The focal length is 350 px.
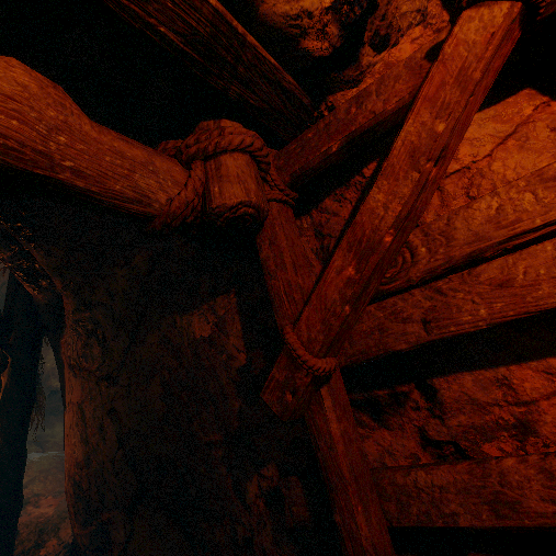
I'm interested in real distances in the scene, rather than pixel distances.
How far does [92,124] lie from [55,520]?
6.64 metres

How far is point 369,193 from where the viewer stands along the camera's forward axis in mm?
1453

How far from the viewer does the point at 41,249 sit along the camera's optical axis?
3484 millimetres

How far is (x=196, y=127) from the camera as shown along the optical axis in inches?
72.9

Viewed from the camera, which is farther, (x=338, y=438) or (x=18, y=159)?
(x=338, y=438)

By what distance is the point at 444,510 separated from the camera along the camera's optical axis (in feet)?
4.75

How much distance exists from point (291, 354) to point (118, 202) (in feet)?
3.30

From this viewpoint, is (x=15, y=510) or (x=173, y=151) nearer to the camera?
(x=173, y=151)

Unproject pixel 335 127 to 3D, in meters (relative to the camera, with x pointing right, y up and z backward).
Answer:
(0.28, 0.76, -1.79)

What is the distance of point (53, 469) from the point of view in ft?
23.0

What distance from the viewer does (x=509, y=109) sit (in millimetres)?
1800

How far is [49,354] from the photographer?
8645 mm

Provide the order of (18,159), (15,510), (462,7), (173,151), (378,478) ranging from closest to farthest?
(18,159) → (462,7) → (378,478) → (173,151) → (15,510)

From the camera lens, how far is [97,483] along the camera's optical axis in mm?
3554

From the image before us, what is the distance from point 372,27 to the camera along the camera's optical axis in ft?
5.46

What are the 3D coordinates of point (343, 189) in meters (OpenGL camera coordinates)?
(0.39, 0.53, -2.13)

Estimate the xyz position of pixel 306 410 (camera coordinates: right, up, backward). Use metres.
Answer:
(0.13, -0.62, -1.66)

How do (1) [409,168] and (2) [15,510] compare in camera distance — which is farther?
(2) [15,510]

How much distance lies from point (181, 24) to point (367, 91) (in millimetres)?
887

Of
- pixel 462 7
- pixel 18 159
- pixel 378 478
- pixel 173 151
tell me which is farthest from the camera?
pixel 173 151

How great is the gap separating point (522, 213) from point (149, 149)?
1591 mm

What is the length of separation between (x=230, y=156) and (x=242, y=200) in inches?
10.2

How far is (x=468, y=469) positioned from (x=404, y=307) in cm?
66
